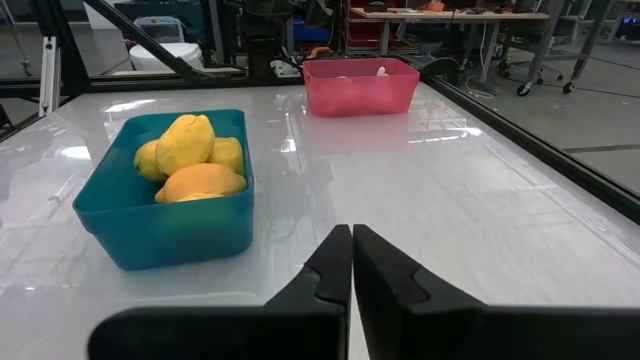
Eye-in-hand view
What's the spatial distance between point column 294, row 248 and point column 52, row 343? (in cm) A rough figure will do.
18
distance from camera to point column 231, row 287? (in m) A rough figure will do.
0.25
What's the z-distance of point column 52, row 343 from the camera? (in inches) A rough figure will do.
8
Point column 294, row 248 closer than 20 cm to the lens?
no
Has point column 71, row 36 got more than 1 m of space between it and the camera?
no
